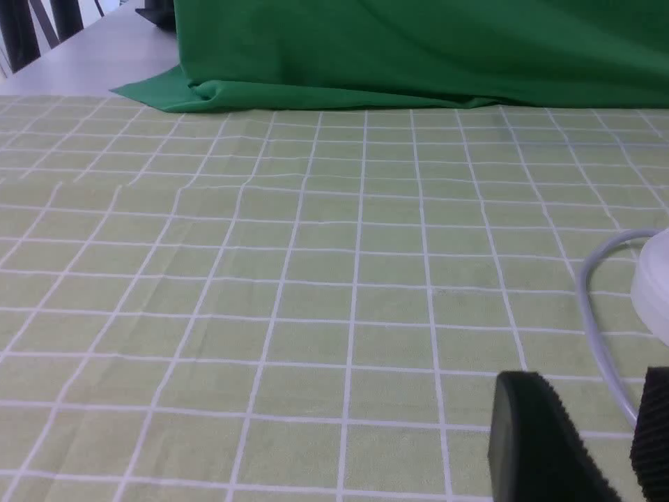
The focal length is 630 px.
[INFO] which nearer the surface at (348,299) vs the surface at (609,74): surface at (348,299)
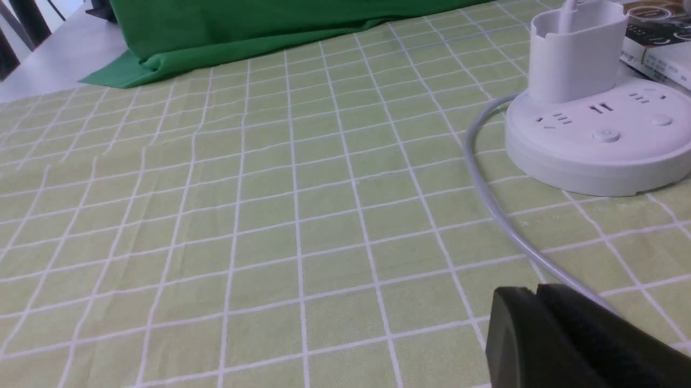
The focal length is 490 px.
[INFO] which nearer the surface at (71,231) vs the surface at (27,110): surface at (71,231)
